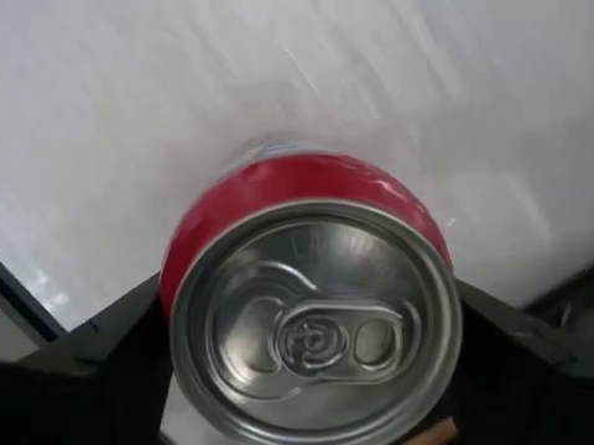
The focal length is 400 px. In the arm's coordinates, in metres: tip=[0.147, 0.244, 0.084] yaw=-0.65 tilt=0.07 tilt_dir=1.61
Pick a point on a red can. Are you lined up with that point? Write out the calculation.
Red can: pixel (308, 308)
Spot straight below the gripper: (307, 291)
Error right in the image ~ -0.001 m
Error up in the image ~ 0.011 m, after correcting for the viewing angle (in raw pixels, the point is below the landing spot)
Image right, in the arm's axes = (cos(yaw), sin(yaw)) = (cos(-0.65), sin(-0.65)) = (0.796, -0.605)
Image up, in the arm's axes = (-sin(yaw), cos(yaw)) = (0.605, 0.796)
Move = error right * image right + error up * image up = -0.001 * (0.796, -0.605) + 0.011 * (0.605, 0.796) = (0.006, 0.009) m
Target = tip + move = (0.147, 0.244) + (0.006, 0.009) = (0.153, 0.253) m
Length of the move = sqrt(0.006**2 + 0.009**2) = 0.011 m
Lined up (within 0.02 m)? 0.011 < 0.02, so yes
